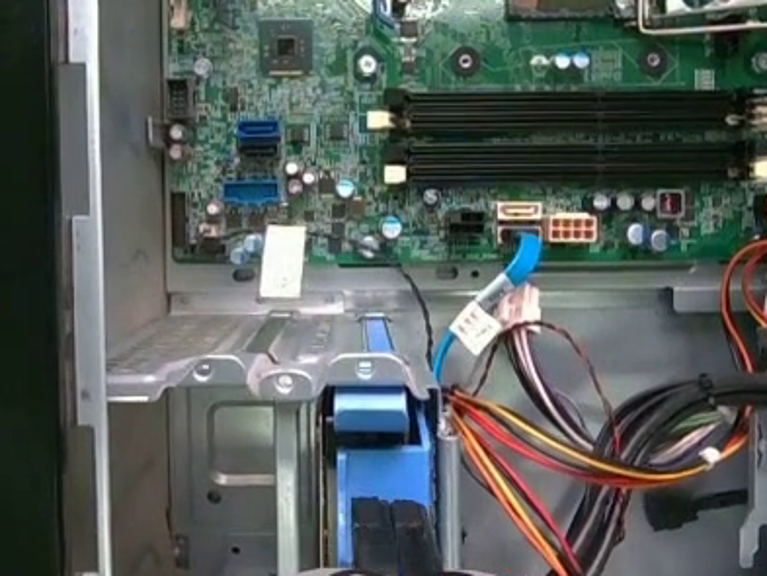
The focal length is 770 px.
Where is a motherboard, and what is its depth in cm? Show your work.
Pixel: (438, 53)
Edge pixels: (166, 10), (756, 10)
Apparent size = 756 - 166 = 590 px
Real size ~ 22.8 cm
Distance = focal length * real size / apparent size = 770 * 22.8 / 590 = 29.8 cm
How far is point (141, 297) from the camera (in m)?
0.284
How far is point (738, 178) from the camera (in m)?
0.304
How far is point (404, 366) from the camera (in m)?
0.171
